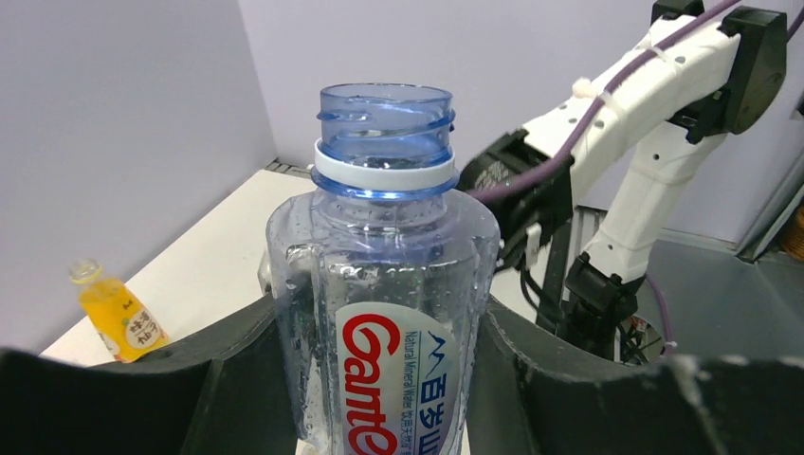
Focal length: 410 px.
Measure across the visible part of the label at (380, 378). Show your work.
Actual span ≈ 2.6 cm
Endpoints: (339, 378), (458, 378)
Apparent span = 458 − 339 = 119 px
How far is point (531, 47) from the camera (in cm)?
68.8
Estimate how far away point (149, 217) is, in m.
0.766
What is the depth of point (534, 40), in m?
0.680
